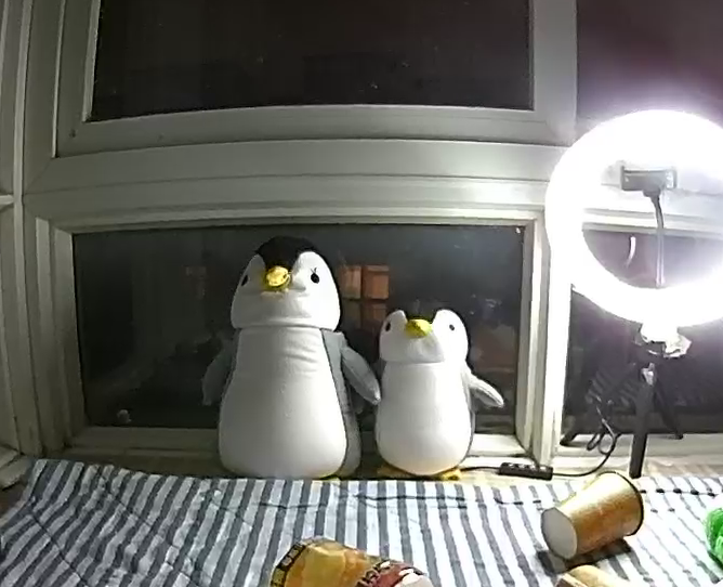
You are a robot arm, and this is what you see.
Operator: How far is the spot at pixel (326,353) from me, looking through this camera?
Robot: roughly 801 mm
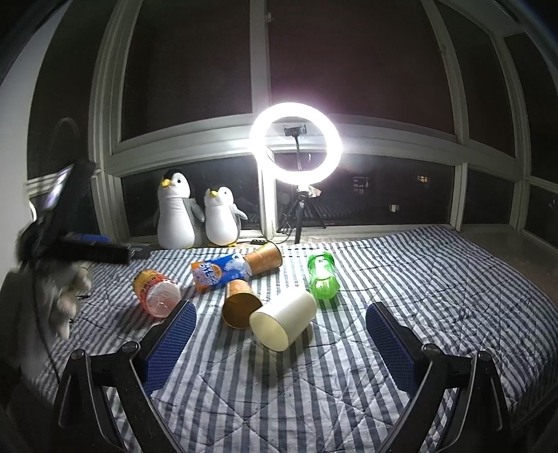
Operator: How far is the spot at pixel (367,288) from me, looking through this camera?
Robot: roughly 453 mm
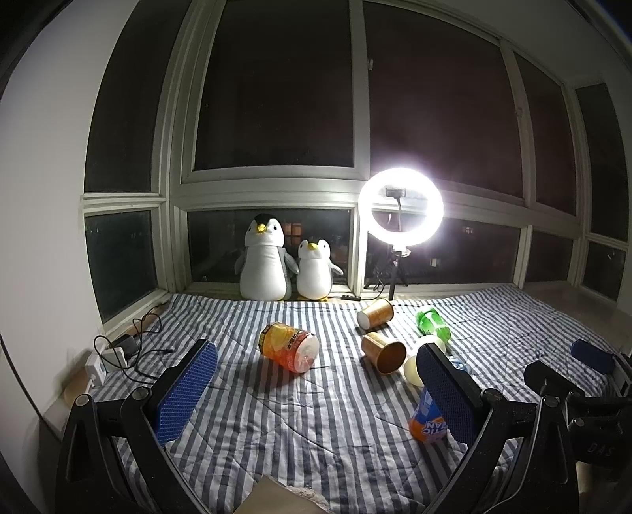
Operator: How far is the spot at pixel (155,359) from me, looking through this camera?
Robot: roughly 436 mm
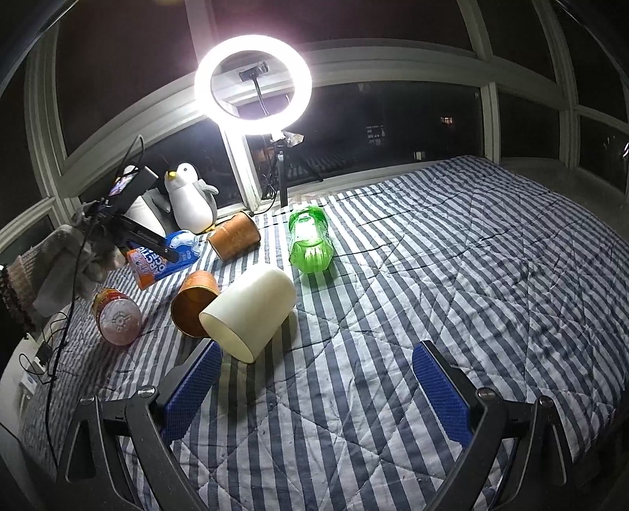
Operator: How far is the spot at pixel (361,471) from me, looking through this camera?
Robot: roughly 138 mm
